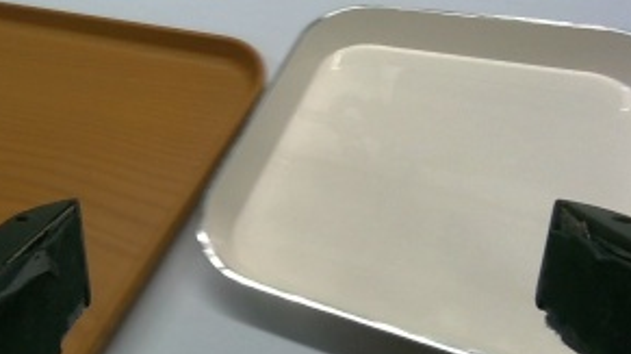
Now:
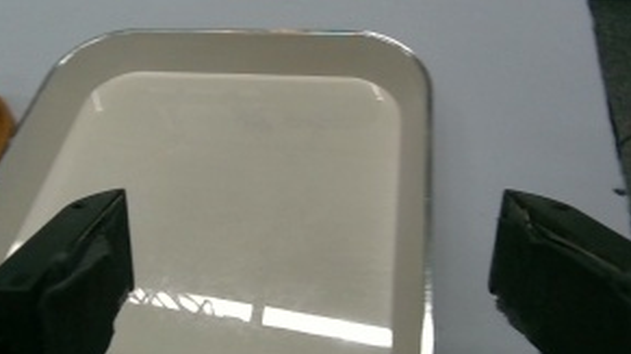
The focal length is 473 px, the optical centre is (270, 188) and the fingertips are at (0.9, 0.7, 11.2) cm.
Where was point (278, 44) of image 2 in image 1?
[516, 32]
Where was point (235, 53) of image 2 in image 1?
[473, 36]
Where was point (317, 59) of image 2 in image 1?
[557, 52]
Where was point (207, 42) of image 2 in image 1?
[449, 23]
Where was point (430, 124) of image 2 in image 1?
out of view
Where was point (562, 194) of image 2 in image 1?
out of view
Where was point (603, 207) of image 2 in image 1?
out of view
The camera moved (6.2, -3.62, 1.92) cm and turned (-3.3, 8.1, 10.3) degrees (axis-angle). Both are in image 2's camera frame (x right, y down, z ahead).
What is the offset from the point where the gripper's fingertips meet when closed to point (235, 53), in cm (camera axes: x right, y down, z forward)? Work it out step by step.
In image 1: (473, 36)
Lens distortion: small
With the camera's turn undone = (473, 36) rotated by (3.3, -8.1, -10.3) degrees = (370, -14)
Shift in x = 370 - 235 = 135 px
Pixels from centre = 370 - 270 = 100 px
Depth = (focal length * move right - pixels from centre * move ahead) / shift = (473 * 6.2 - 100 * 1.92) / 135 = (2932.6 - 192) / 135 = 2740.6 / 135 = 20.3 cm
Right of the camera = (x - centre x) * depth / focal length = (235 - 270) * 20.3 / 473 = -1.5 cm
Down from the camera = (y - centre y) * depth / focal length = (53 - 188) * 20.3 / 473 = -5.8 cm
From the fingertips = (right, down, depth) - fingertips = (-1.5, -5.8, 20.3) - (0.9, 0.7, 11.2) = (-2.4, -6.5, 9.1) cm
Between the fingers? no
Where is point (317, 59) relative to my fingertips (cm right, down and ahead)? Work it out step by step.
In image 1: (557, 52)
Lens distortion: small
With the camera's turn undone = (557, 52) rotated by (3.3, -8.1, -10.3) degrees = (448, -9)
Shift in x = 448 - 317 = 131 px
Pixels from centre = 448 - 270 = 178 px
Depth = (focal length * move right - pixels from centre * move ahead) / shift = (473 * 6.2 - 178 * 1.92) / 131 = (2932.6 - 341.76) / 131 = 2590.84 / 131 = 19.8 cm
Right of the camera = (x - centre x) * depth / focal length = (317 - 270) * 19.8 / 473 = 2.0 cm
Down from the camera = (y - centre y) * depth / focal length = (59 - 188) * 19.8 / 473 = -5.4 cm
From the fingertips = (right, down, depth) - fingertips = (2.0, -5.4, 19.8) - (0.9, 0.7, 11.2) = (1.1, -6.1, 8.6) cm
Between the fingers? no
